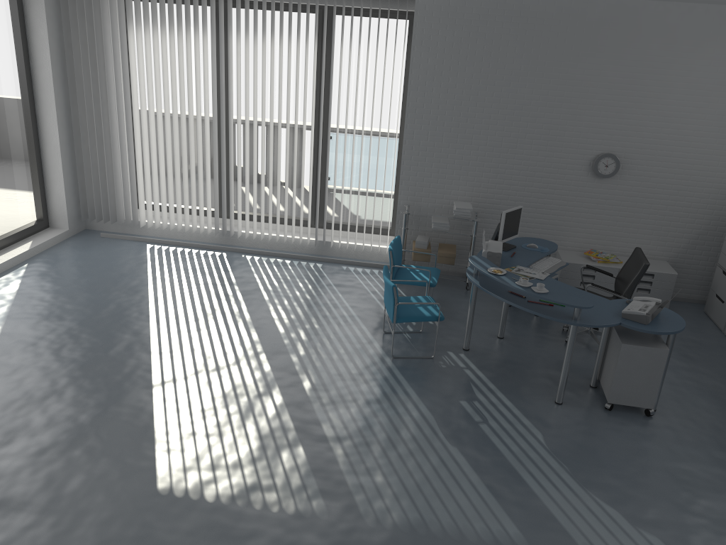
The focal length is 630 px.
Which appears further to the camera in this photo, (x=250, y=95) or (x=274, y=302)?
(x=250, y=95)

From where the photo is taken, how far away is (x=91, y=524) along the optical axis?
11.8 feet

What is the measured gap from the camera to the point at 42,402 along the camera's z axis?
4684 mm

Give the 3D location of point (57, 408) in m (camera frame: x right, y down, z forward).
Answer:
(-2.25, 1.00, 4.62)

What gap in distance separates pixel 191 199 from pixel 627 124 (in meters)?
5.49

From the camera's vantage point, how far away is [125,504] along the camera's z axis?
148 inches

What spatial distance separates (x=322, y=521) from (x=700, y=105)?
229 inches

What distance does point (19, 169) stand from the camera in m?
7.48

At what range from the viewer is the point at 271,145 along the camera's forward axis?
7.57 m

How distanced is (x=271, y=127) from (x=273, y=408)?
3895 millimetres

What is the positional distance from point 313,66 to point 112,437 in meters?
4.59

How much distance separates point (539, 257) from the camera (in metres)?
6.21

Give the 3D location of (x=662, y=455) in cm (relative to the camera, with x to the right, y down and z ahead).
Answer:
(218, 133, 457)

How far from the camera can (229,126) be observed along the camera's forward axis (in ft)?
24.6

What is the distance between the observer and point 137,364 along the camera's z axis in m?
5.27

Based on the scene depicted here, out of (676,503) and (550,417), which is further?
(550,417)

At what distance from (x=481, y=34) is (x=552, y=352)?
343 cm

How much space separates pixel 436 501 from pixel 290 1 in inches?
216

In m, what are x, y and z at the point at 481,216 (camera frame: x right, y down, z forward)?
(1.40, -0.66, 7.41)

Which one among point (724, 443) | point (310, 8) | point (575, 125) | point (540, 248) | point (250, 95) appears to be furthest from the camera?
point (250, 95)

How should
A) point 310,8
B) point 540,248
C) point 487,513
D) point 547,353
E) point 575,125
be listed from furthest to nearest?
point 310,8 > point 575,125 > point 540,248 > point 547,353 > point 487,513

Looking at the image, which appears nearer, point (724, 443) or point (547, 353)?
point (724, 443)

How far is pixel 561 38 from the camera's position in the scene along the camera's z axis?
261 inches
